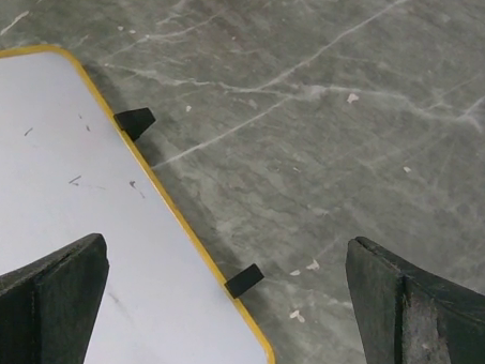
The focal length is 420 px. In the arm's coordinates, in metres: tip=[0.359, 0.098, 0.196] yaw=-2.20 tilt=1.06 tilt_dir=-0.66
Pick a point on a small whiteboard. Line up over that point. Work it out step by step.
Small whiteboard: pixel (14, 164)
Going straight down, the gripper lands at: (225, 256)
Gap right in the picture ≈ -0.136 m
Gap up in the picture ≈ 0.056 m
Picture right, in the arm's axes = (cos(yaw), sin(yaw)) = (cos(-2.20), sin(-2.20)) = (-0.589, -0.808)
Picture up, in the arm's axes = (-sin(yaw), cos(yaw)) = (0.808, -0.589)
Move = gap right × picture right + gap up × picture up = -0.136 × (-0.589, -0.808) + 0.056 × (0.808, -0.589) = (0.125, 0.077) m
Goal = tip + move = (0.359, 0.098) + (0.125, 0.077) = (0.484, 0.175) m
Length of the move = √(0.125² + 0.077²) = 0.147 m
Already lined up (within 0.02 m)? 0.147 ≥ 0.02, so no
